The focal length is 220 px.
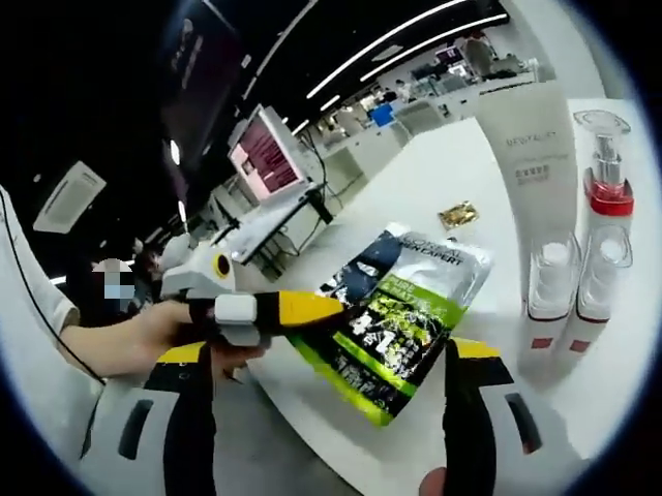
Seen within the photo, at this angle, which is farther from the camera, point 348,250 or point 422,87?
point 422,87

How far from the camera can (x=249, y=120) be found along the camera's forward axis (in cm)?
48.5

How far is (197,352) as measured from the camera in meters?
0.086

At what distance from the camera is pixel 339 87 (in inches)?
171.38

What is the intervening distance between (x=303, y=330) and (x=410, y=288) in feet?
0.286

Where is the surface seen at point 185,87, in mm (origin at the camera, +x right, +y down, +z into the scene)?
(-413, -473, 405)

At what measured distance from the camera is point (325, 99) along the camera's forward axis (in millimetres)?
4515

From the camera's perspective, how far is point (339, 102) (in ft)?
15.003

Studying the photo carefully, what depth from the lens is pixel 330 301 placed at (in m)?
0.165

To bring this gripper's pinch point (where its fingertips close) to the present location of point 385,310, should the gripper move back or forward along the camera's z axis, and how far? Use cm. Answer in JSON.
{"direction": "forward", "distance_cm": 1.9}

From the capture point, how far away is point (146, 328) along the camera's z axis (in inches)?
5.88

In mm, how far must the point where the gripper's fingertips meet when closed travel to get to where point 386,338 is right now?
29

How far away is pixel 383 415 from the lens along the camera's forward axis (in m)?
0.101

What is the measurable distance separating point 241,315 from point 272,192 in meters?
0.563

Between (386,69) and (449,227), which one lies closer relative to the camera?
(449,227)

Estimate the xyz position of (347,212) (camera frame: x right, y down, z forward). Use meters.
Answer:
(0.058, -0.108, 0.636)

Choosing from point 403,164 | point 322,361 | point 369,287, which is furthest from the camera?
point 403,164

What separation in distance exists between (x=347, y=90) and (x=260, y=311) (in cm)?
587.6

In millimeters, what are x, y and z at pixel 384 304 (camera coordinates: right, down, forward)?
(41, 40, 151)

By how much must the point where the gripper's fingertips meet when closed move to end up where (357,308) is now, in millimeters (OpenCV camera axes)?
(11, -11, 32)

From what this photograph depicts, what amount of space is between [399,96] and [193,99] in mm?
5462

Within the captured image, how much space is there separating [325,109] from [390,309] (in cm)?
571.0

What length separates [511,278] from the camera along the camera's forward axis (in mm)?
173

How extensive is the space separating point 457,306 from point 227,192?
215.66 inches

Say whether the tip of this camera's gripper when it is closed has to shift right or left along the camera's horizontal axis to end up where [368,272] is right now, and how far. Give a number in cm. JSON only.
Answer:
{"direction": "right", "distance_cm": 2.3}

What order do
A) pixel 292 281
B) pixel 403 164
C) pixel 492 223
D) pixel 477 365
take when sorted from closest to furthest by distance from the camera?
pixel 477 365 → pixel 492 223 → pixel 292 281 → pixel 403 164
